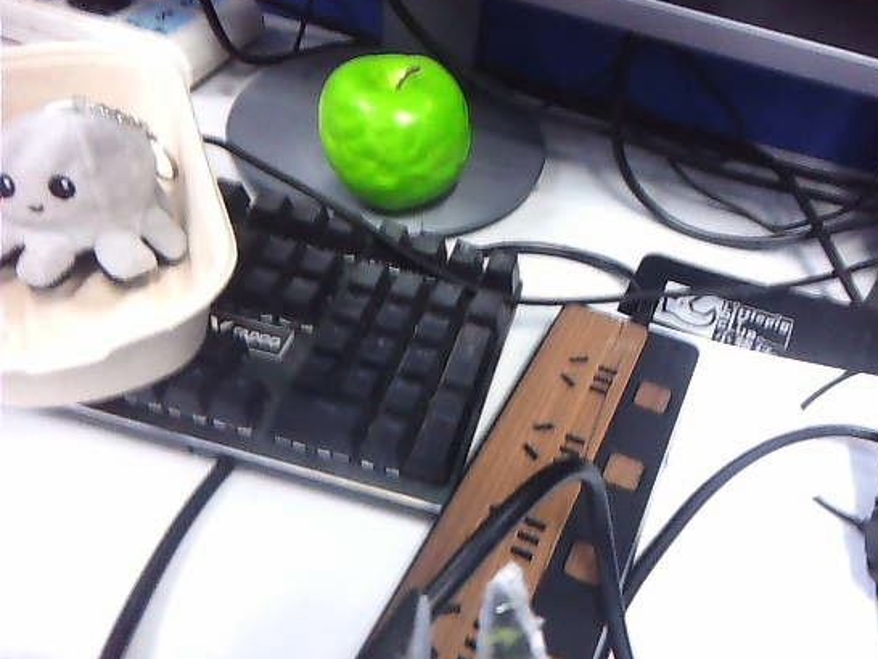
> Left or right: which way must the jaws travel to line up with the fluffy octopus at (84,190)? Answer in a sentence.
Relative to my fingers, the fluffy octopus at (84,190) is on my left.
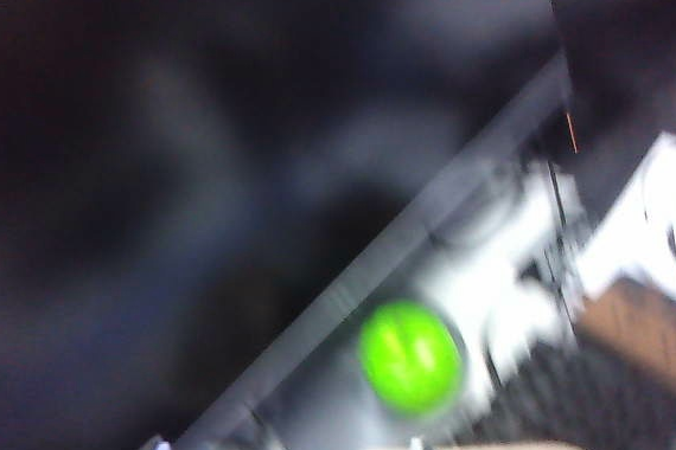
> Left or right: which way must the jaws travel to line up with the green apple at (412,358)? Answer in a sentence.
Relative to my fingers, the green apple at (412,358) is on my right.
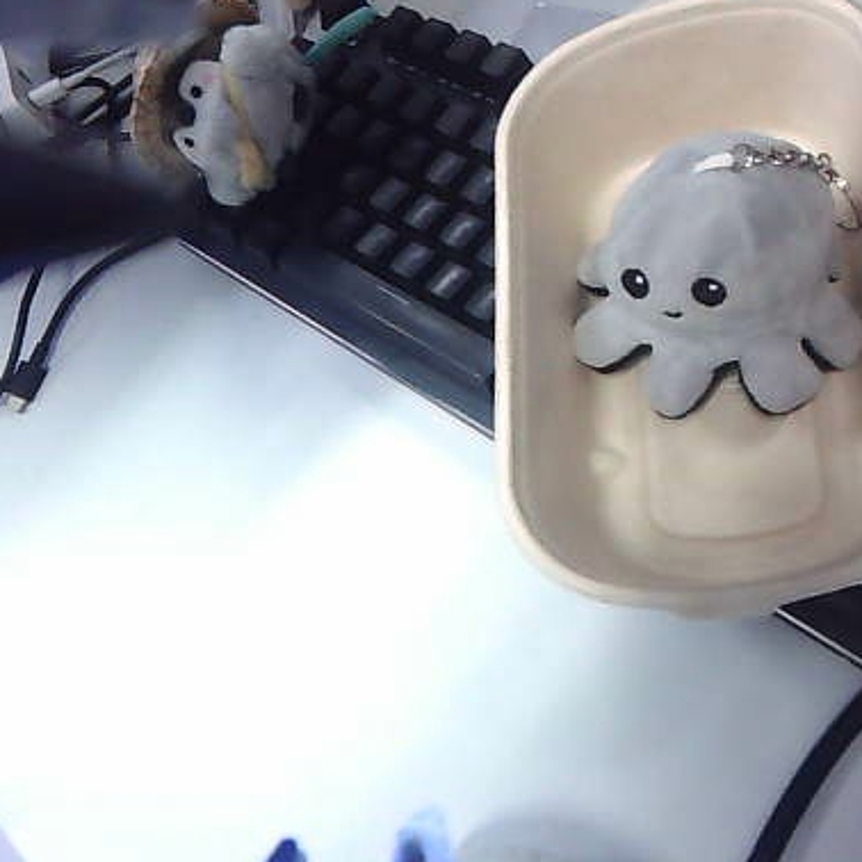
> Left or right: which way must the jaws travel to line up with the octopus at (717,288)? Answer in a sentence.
Relative to my fingers, the octopus at (717,288) is on my right.
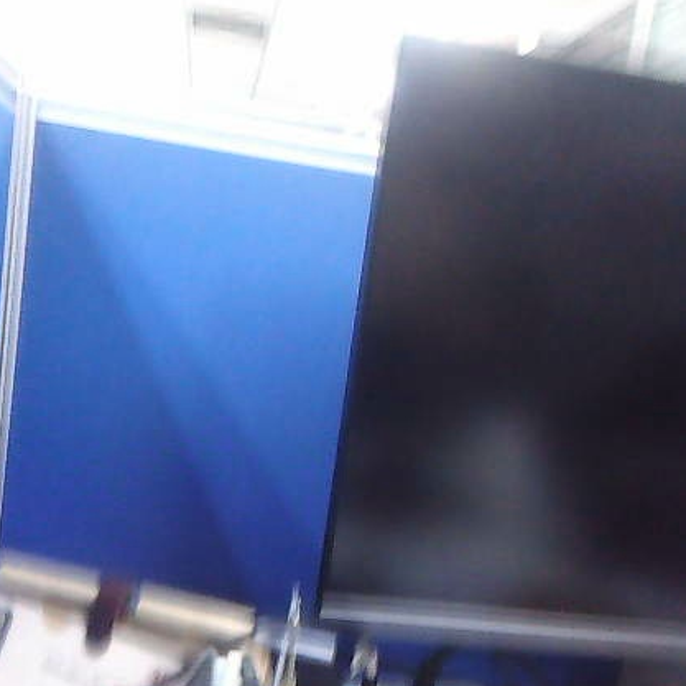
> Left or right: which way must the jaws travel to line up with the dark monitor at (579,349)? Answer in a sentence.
Relative to my fingers, the dark monitor at (579,349) is on my right.
